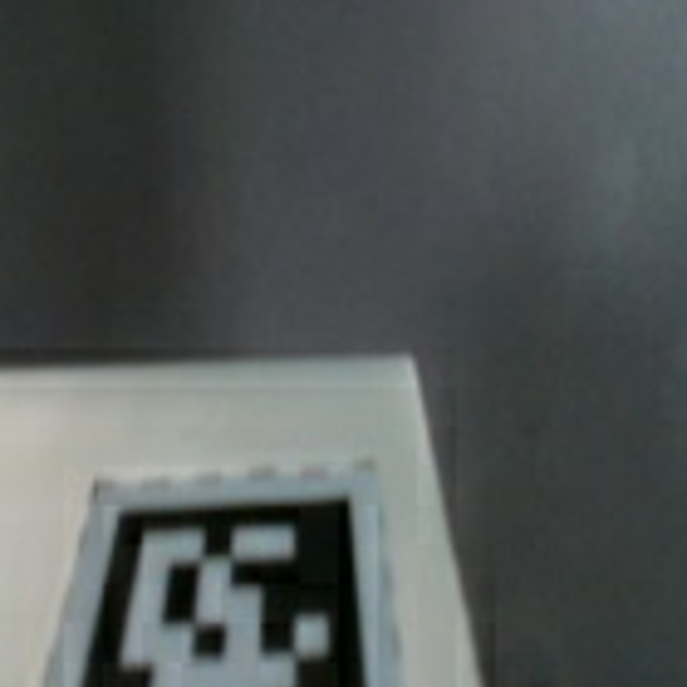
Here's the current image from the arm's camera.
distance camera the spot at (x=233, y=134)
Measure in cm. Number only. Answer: 12.9
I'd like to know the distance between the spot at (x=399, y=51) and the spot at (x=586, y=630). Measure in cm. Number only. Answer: 8.0
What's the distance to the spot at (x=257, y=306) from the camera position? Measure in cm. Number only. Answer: 13.7
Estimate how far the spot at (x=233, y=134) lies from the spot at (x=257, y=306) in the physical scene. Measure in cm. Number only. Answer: 1.8
